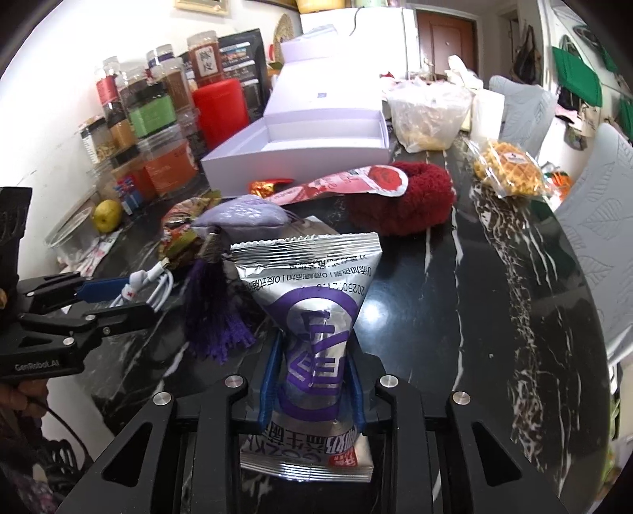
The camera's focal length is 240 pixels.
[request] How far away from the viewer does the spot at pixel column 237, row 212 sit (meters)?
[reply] about 0.132 meters
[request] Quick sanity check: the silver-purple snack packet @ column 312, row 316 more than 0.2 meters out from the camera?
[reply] no
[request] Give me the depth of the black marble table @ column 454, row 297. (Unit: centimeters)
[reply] about 15.6 centimeters
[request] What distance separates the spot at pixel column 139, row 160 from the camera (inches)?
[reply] about 11.7 inches
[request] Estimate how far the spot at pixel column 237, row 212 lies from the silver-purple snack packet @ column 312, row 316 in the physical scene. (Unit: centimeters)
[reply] about 7.8 centimeters
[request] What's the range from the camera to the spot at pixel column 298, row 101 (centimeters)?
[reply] about 38.6 centimeters
